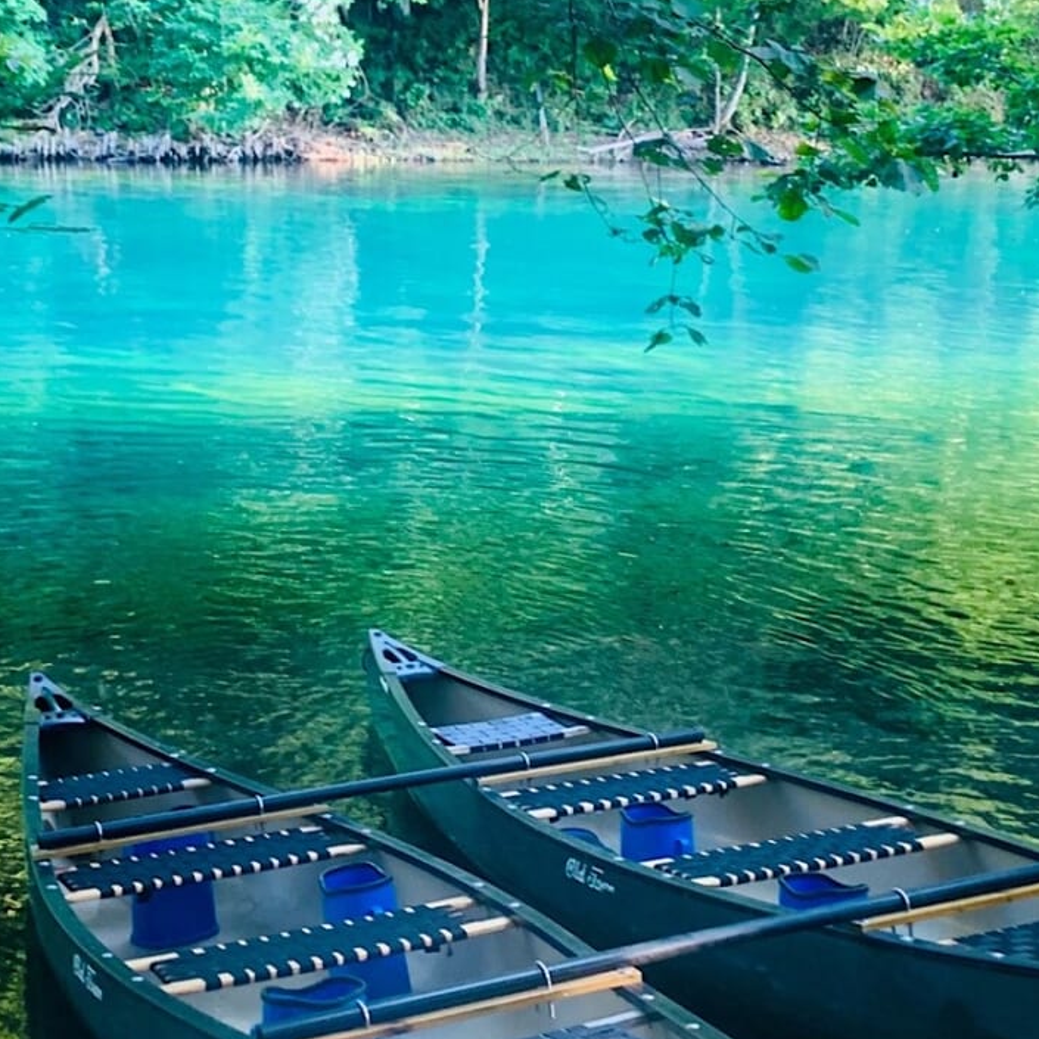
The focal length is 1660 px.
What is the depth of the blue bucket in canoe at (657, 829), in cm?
671.1
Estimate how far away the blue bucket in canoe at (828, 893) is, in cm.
616.0
